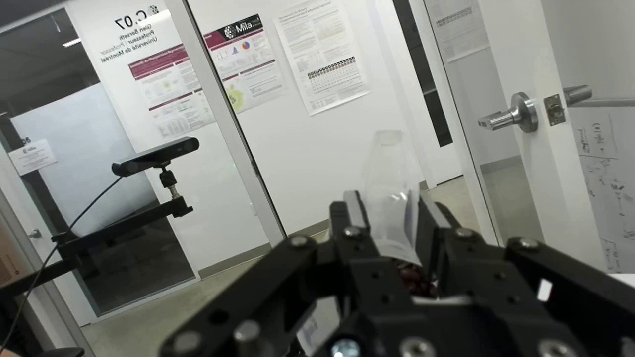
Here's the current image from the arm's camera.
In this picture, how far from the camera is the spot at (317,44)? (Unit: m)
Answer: 2.79 m
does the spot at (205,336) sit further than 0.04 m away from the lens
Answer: yes
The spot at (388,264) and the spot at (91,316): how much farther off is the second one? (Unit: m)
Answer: 3.00 m
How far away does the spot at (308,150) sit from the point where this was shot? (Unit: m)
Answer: 2.98 m
